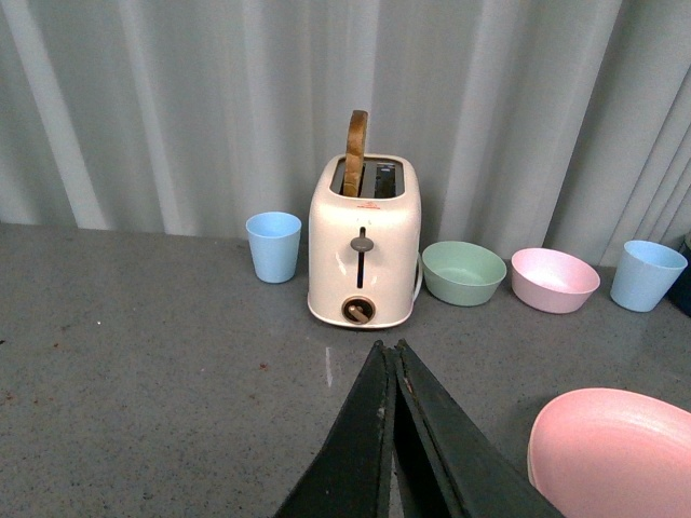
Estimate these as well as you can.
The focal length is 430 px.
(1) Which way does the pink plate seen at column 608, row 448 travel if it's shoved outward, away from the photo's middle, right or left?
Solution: right
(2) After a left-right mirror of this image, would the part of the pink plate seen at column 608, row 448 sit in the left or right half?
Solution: left
